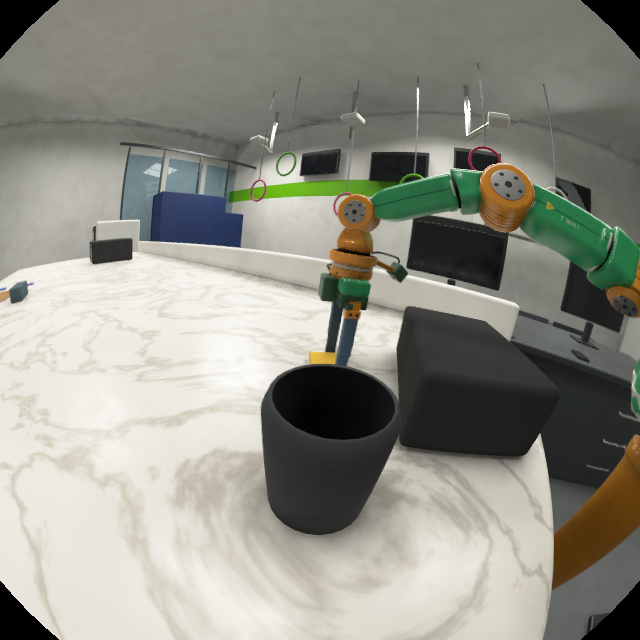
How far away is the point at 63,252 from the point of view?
2.732m

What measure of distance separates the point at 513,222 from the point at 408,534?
0.344m

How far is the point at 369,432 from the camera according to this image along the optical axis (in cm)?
17.8

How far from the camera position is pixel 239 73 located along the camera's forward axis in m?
2.087

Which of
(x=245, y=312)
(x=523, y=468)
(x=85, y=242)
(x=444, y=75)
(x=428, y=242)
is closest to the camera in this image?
(x=523, y=468)

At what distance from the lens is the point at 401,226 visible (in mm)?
3472

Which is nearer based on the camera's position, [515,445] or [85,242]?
[515,445]

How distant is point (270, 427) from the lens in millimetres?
121

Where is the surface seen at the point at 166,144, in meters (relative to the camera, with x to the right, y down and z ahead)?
(-3.336, -3.814, 3.719)

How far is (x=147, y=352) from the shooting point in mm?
356

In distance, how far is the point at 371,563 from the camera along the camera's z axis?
115mm

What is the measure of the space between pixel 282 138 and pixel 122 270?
191.27 inches

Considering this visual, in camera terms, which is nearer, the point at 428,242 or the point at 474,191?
the point at 474,191

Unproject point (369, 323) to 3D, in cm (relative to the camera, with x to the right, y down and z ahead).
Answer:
(13.1, 0.9, 64.8)

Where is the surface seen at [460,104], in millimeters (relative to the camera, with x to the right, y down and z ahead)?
(2003, -3073, 2180)

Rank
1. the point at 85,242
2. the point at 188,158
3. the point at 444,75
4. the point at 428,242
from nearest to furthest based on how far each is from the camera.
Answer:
the point at 428,242 → the point at 444,75 → the point at 85,242 → the point at 188,158

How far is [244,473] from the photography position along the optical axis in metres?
0.188

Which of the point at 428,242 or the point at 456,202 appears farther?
the point at 428,242

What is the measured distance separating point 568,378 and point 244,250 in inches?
69.42

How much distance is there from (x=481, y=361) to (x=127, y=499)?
0.372 meters

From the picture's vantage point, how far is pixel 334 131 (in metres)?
3.661

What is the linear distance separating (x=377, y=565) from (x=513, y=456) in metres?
0.218

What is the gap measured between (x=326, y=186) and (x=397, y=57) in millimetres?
2626
